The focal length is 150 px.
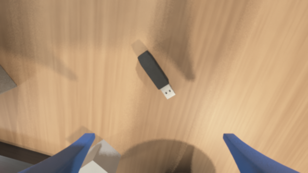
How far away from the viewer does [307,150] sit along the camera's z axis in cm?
15.3

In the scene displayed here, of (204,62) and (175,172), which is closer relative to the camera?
(204,62)

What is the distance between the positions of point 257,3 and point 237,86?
0.064 m

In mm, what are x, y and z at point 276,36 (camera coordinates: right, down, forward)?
(94, -38, 115)

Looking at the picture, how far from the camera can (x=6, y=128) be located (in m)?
0.156

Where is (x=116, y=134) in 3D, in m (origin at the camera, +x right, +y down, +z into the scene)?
(-0.039, 0.049, 0.154)

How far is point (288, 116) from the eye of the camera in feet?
0.458

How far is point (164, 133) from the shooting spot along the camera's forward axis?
151mm

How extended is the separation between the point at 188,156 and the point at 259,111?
84 mm

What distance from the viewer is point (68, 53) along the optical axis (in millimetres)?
125

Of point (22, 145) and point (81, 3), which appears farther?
point (22, 145)

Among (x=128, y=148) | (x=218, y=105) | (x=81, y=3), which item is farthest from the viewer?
(x=128, y=148)

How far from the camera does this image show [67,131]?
15.4 centimetres

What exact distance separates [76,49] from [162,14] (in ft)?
0.250

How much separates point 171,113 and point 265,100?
3.37 inches

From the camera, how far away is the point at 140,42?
120 mm

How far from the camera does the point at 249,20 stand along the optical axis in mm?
111

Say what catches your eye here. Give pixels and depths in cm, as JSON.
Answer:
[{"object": "plug", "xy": [156, 73], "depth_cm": 11.6}, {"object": "cube", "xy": [101, 159], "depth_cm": 13.9}]
